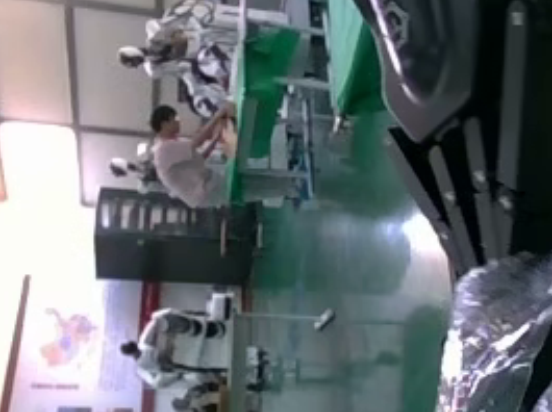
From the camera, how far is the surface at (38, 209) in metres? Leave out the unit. 8.87
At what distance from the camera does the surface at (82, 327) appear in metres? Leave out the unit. 8.29
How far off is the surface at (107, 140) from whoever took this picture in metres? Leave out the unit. 8.62
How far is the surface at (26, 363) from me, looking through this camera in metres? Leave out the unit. 8.10
